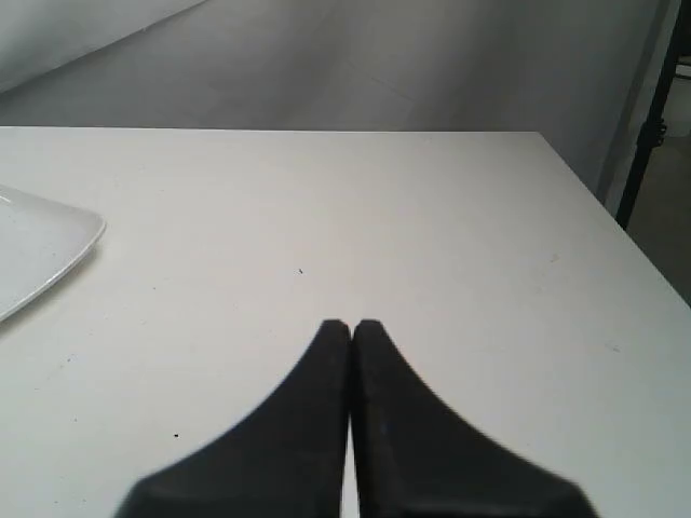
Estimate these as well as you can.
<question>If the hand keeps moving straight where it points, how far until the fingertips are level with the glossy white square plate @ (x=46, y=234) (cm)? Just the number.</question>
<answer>31.5</answer>
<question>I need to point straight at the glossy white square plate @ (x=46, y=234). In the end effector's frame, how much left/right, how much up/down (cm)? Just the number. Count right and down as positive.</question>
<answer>(-24.1, 7.8)</answer>
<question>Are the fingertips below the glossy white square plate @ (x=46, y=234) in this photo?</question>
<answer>yes</answer>
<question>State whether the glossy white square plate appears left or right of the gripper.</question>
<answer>left</answer>
